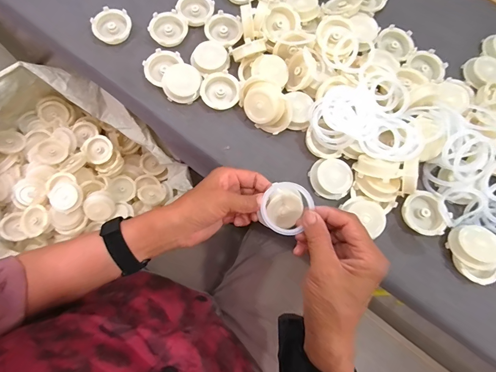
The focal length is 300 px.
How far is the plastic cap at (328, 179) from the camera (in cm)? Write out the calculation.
Edge pixels: (308, 177), (353, 177)
Physical span ≈ 6.1 cm
Apparent span = 353 - 308 = 45 px
Depth = focal length × physical span / apparent span = 300 × 6.1 / 45 = 40.7 cm
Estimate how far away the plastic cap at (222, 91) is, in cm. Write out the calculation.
Edge pixels: (199, 90), (240, 90)
Physical span ≈ 5.9 cm
Apparent span = 240 - 199 = 41 px
Depth = focal length × physical span / apparent span = 300 × 5.9 / 41 = 43.2 cm
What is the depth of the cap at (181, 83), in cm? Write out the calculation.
Edge pixels: (182, 62), (182, 103)
Physical span ≈ 6.0 cm
Apparent span = 103 - 62 = 41 px
Depth = focal length × physical span / apparent span = 300 × 6.0 / 41 = 43.9 cm
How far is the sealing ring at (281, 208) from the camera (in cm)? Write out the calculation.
Edge pixels: (298, 184), (273, 231)
Physical span ≈ 5.8 cm
Apparent span = √((298 - 273)² + (231 - 184)²) = 53 px
Depth = focal length × physical span / apparent span = 300 × 5.8 / 53 = 32.8 cm
